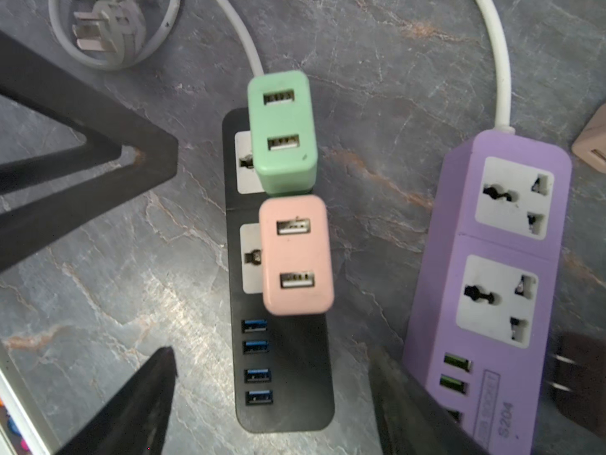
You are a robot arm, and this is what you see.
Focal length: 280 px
<question>In the image, to move the pink plug @ (296, 256) to the green plug @ (283, 134), is the direction down or up?</question>
<answer>up</answer>
<question>camera fixed. does the purple strip @ (492, 265) move left or right to get centred horizontally?</question>
<answer>left</answer>
<question>Is the purple strip @ (492, 265) sitting left or right of the black socket strip @ (283, 413) in the photo?</question>
<answer>right</answer>
<question>Does the pink plug @ (296, 256) appear to the left or to the right of the purple strip @ (492, 265) in the frame?</question>
<answer>left</answer>
<question>Considering only width, is the pink plug @ (296, 256) too wide to pass between fingers opened to 0.059 metres? Answer yes or no.</question>
<answer>no</answer>
<question>The green plug @ (283, 134) doesn't move. Which way, right or left, does the purple strip @ (492, 265) need to travel in the image to reach it?</question>
<answer>left</answer>
<question>To reach the green plug @ (283, 134), which vertical direction in the picture must the purple strip @ (492, 265) travel?</question>
<answer>up</answer>
